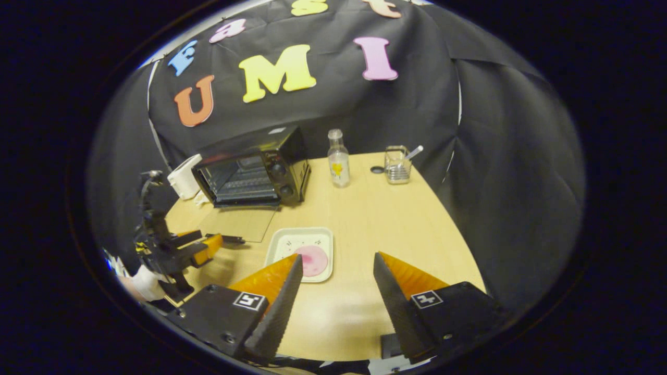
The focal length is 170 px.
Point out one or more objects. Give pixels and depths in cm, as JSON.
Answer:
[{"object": "food", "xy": [312, 260], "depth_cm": 29.6}, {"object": "white tray", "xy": [292, 239], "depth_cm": 35.2}]

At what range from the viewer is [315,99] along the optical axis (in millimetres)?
609

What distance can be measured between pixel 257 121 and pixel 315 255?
0.705 metres

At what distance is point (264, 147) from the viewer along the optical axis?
1.195 feet

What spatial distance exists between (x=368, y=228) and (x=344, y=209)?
0.090 m

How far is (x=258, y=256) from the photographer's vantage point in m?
0.324

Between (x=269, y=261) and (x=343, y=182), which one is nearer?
(x=269, y=261)

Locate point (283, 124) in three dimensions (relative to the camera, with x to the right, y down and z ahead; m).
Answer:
(-0.227, -0.349, 0.679)

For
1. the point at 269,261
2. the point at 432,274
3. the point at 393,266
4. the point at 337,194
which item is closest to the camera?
the point at 393,266

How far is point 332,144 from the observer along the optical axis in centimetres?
43.0

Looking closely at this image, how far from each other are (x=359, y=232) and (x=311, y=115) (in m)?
0.589

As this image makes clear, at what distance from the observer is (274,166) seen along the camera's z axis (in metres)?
0.372

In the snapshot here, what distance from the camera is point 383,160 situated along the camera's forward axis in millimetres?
600

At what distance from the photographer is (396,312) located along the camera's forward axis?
0.073 meters

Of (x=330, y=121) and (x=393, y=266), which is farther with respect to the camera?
(x=330, y=121)

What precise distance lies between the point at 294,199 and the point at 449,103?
2.819 feet

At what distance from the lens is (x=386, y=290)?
0.318 ft

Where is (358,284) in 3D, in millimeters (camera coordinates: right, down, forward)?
(44, 184, 249)
